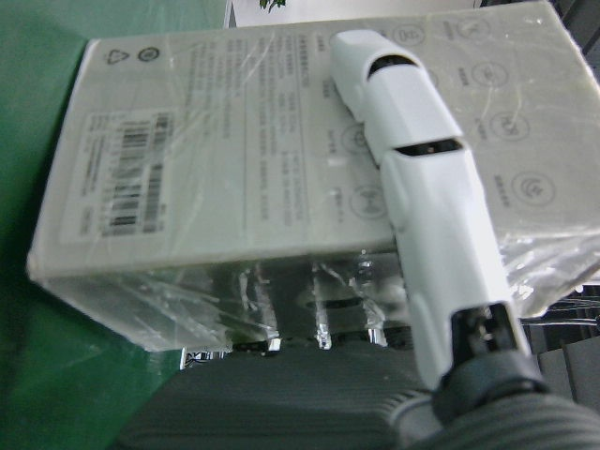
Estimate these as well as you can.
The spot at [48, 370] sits 13.0 cm from the camera.
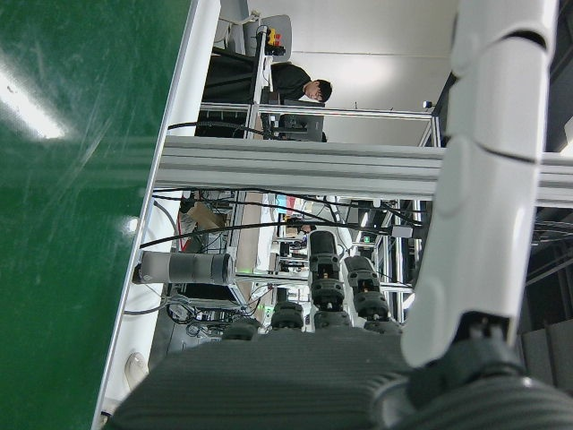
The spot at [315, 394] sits 10.1 cm from the camera.
